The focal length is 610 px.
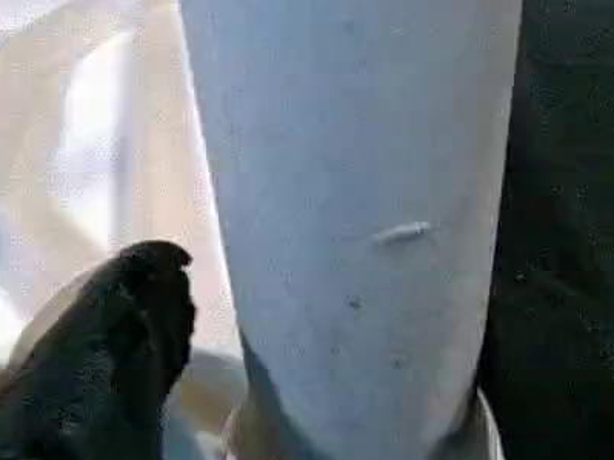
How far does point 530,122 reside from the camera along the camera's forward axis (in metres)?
0.362

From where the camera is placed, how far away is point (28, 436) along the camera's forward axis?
52 millimetres

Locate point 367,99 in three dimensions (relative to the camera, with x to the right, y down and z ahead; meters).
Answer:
(0.005, -0.012, 0.054)

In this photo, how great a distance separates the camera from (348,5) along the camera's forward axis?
0.162 ft

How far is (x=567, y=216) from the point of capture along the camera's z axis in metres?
0.291

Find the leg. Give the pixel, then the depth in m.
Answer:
(348, 162), 0.057 m

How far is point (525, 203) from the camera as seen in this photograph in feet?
0.983

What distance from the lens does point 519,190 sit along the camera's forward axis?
309 millimetres

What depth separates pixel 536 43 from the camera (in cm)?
45.3

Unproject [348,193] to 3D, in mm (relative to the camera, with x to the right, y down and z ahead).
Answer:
(4, -4, 58)

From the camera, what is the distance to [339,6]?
1.95 inches
